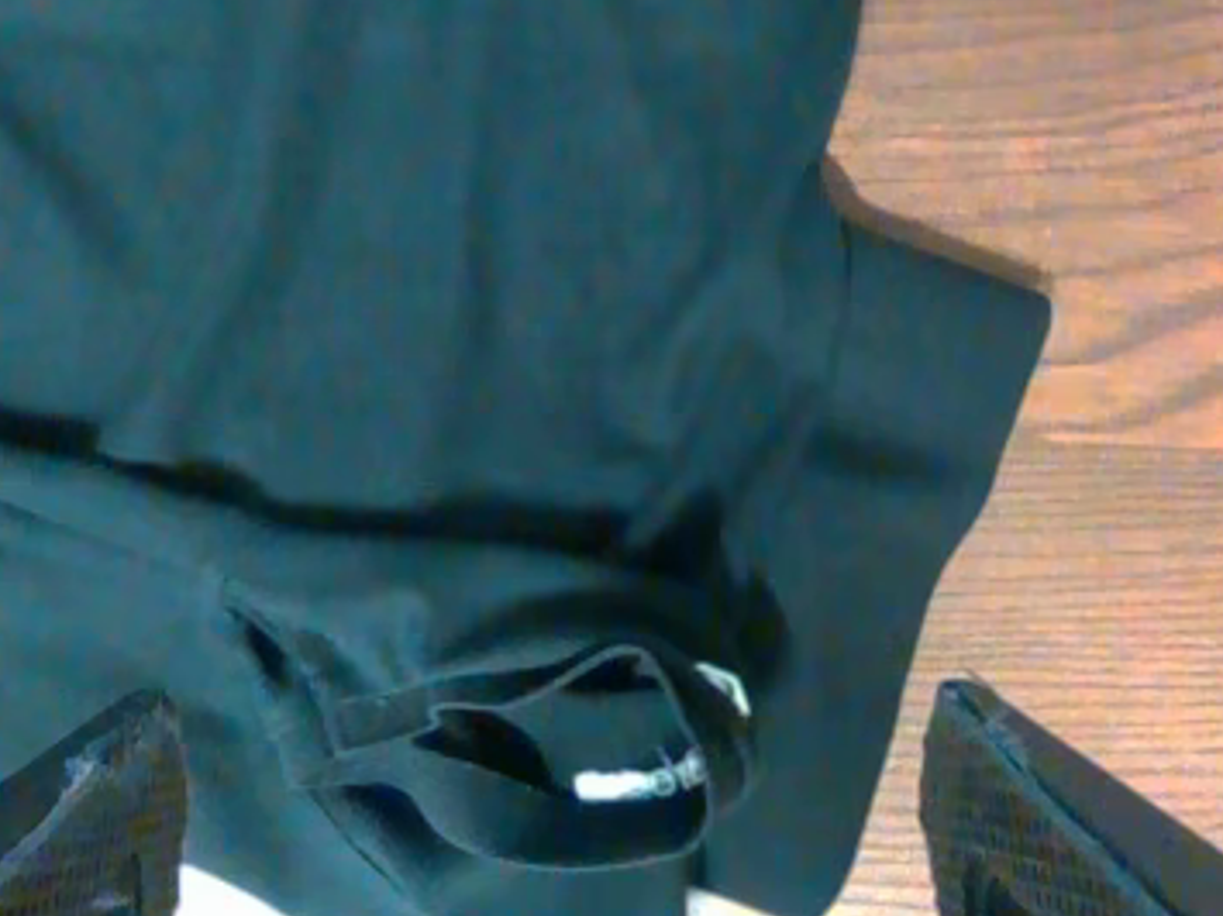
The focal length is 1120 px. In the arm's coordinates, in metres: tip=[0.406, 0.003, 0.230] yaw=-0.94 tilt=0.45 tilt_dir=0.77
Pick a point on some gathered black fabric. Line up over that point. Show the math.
Gathered black fabric: pixel (167, 284)
Spot straight below the gripper: (602, 504)
Error right in the image: about -0.135 m
Error up in the image: about 0.065 m
Image right, in the arm's axes = (cos(yaw), sin(yaw)) = (cos(-0.94), sin(-0.94)) = (0.590, -0.808)
Image up, in the arm's axes = (-sin(yaw), cos(yaw)) = (0.808, 0.590)
Move = error right * image right + error up * image up = -0.135 * (0.590, -0.808) + 0.065 * (0.808, 0.590) = (-0.027, 0.147) m
Goal = tip + move = (0.406, 0.003) + (-0.027, 0.147) = (0.379, 0.150) m
Distance to move = sqrt((-0.027)^2 + 0.147^2) = 0.149 m
Lined up to begin with (within 0.02 m)? 0.149 >= 0.02, so no
